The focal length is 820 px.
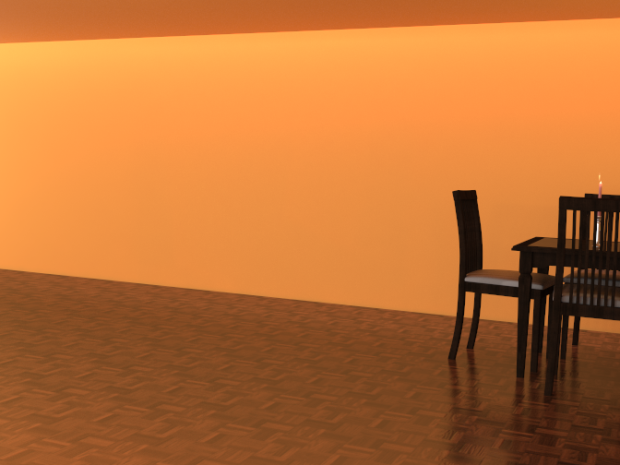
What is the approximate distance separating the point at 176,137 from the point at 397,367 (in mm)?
2836

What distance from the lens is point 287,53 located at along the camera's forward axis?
5.45m

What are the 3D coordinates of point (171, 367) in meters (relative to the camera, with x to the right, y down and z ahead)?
(-0.60, 0.58, 3.51)

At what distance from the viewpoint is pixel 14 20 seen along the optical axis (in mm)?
4918

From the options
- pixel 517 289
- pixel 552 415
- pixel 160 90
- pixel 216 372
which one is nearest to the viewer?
pixel 552 415

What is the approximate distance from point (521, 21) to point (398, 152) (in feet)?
3.78

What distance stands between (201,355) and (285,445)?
1.26m

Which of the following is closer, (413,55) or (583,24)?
(583,24)

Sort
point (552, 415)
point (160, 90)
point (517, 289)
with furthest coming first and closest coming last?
point (160, 90), point (517, 289), point (552, 415)

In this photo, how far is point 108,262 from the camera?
6.12 meters

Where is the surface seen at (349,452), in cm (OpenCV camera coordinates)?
(12, 68, 254)

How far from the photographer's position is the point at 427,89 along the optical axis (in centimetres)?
510

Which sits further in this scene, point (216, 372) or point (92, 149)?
point (92, 149)

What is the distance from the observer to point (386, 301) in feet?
17.3

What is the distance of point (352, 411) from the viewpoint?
298cm

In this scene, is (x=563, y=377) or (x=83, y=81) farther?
(x=83, y=81)

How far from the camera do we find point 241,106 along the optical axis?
18.4 ft

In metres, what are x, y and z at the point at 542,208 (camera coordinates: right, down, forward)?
(1.37, -0.14, 4.87)

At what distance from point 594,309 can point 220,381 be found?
1515 mm

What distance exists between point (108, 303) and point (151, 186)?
114cm

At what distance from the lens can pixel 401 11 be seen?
4.26 meters

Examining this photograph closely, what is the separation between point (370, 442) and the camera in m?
2.64

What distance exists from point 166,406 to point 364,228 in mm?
2599
